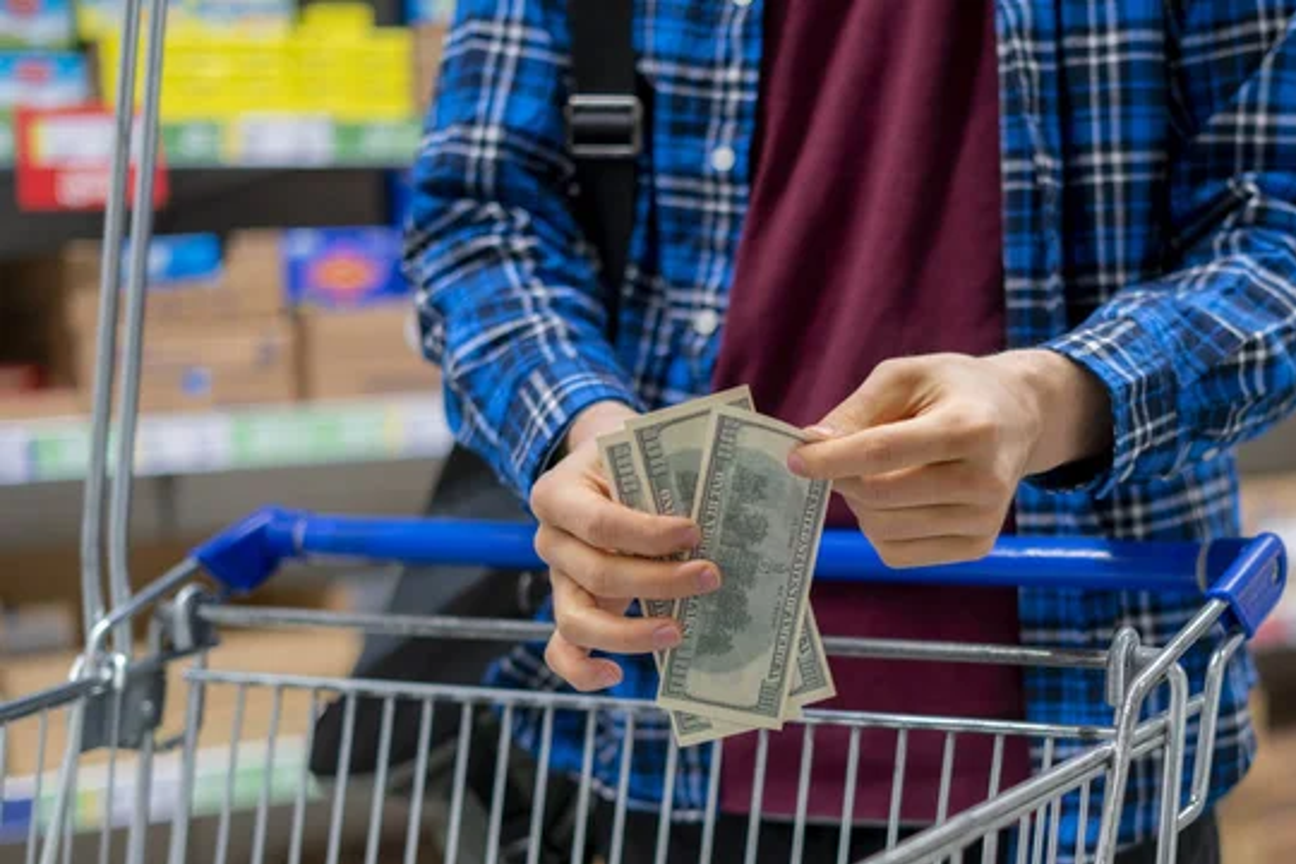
Is pixel 574,78 nearer to the point the photo was taken from than the dollar bill at 675,498? (yes/no)
No
Depth estimate for the one hundred dollar bill at 754,574, please. Reply in plain English.
1.42 m.
Distance of the shirt cuff at 1129,397 relative to the one hundred dollar bill at 754,574? Reply in plain English.
About 0.22 m, straight-line.
Depth of pixel 505,99 from the viewer? Reply in plain English.
Approximately 1.66 m.
Depth to the shirt cuff at 1129,397, please. Reply in plain English.
Maybe 1.44 m.
How far is pixel 1018,147 to the dollar bill at 675,498? Reply in plain English.
About 0.31 m, straight-line.
